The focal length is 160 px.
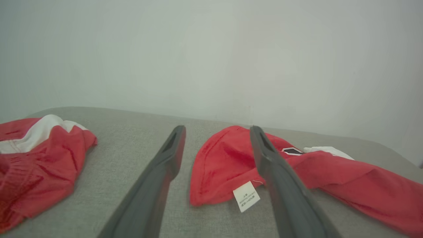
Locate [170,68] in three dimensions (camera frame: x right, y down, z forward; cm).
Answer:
(-13.7, -18.8, 52.7)

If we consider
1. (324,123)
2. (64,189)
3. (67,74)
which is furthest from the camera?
(324,123)

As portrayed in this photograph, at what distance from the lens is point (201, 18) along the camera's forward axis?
47.0cm

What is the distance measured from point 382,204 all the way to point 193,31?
1.872ft

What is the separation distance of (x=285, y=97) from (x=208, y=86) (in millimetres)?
304

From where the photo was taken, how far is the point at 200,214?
19.3cm

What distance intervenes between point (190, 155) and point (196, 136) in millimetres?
65

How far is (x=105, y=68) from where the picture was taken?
1.651 feet

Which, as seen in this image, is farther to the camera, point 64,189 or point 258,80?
point 258,80

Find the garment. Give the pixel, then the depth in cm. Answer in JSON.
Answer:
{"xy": [224, 159], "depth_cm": 27.6}

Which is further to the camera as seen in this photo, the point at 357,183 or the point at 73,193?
the point at 357,183

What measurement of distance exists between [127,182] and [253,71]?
509 mm

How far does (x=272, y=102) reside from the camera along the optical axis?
2.032 feet

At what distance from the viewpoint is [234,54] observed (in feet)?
1.72

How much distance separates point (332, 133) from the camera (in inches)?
28.24

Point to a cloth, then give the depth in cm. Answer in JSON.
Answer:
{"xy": [36, 155], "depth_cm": 19.7}

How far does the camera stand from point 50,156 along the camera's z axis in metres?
0.20

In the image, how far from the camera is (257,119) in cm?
64.5

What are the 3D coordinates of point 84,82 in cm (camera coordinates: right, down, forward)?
(-41.9, -14.3, 51.5)
